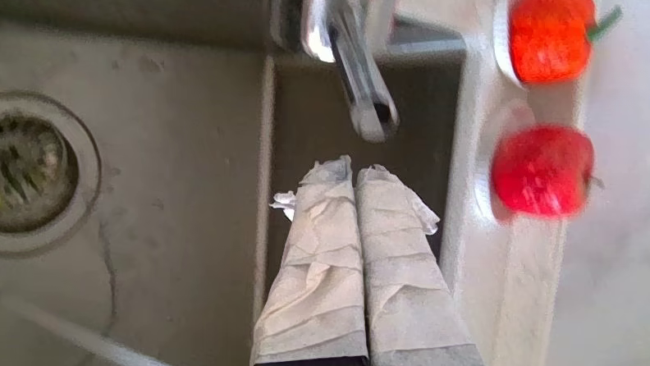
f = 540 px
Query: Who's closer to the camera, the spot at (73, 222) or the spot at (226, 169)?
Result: the spot at (73, 222)
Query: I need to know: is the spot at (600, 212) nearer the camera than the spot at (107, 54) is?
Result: no
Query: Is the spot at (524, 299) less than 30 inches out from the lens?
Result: yes
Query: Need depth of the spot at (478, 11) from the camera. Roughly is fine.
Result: 16 inches
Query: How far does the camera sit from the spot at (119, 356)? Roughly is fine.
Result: 16 inches
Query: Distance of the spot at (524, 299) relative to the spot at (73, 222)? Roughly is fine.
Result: 16 inches
